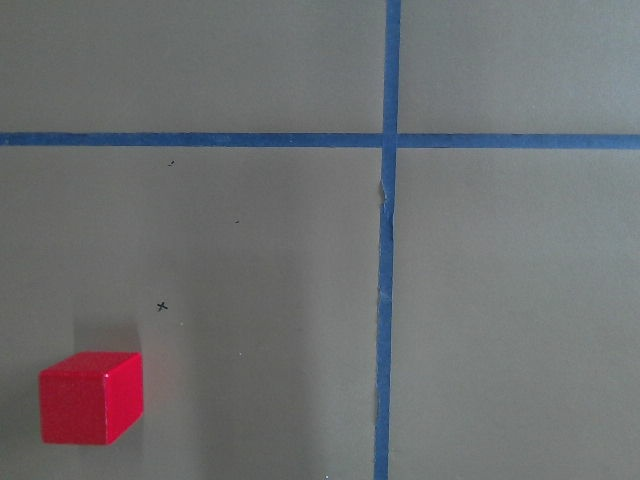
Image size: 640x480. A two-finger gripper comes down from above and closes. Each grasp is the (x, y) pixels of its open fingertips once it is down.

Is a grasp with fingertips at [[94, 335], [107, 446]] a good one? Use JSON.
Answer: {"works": true}

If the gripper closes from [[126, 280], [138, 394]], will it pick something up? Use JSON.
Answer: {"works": false, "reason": "finger_hits_object"}

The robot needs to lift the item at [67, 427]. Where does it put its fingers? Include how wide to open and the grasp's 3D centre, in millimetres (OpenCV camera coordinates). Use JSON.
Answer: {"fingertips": [[90, 448], [101, 332]], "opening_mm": 85, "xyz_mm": [-161, 109, 330]}

